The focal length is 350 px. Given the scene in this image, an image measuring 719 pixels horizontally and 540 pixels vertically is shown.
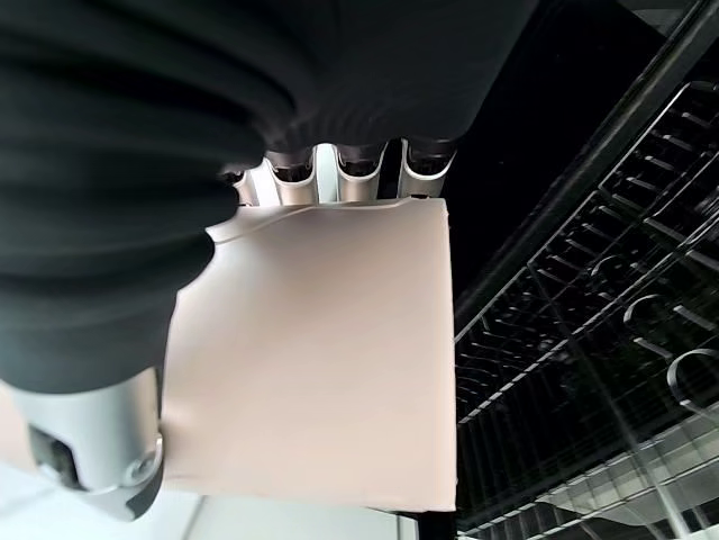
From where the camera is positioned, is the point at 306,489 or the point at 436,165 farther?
the point at 436,165

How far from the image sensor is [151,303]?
0.202 feet

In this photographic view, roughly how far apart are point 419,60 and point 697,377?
37.5cm

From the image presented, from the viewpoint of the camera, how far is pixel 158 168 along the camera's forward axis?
51 millimetres

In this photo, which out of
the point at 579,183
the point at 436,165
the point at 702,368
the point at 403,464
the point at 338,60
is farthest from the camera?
the point at 702,368

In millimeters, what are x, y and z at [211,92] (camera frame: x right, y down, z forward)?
(-19, -28, 51)

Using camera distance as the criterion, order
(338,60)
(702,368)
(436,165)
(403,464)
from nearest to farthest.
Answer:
(338,60)
(403,464)
(436,165)
(702,368)

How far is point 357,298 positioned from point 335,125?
44mm

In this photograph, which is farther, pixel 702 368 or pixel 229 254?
pixel 702 368

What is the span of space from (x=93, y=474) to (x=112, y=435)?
0.011m

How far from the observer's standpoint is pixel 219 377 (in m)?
0.098

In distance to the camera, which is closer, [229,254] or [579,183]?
[229,254]

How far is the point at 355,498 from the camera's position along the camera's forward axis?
0.092 m

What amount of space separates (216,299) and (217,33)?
0.232ft

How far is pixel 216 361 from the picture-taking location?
0.324 feet

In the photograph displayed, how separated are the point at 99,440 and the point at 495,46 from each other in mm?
107

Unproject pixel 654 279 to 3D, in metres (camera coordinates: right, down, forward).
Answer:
(0.231, -0.006, 0.262)

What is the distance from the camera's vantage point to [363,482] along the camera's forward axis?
0.291ft

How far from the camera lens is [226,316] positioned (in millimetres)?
102

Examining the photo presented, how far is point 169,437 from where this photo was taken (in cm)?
9.6

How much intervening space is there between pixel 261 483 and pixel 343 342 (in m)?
0.043

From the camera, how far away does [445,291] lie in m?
0.097

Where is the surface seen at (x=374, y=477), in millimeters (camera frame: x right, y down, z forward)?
(8, 47, 88)
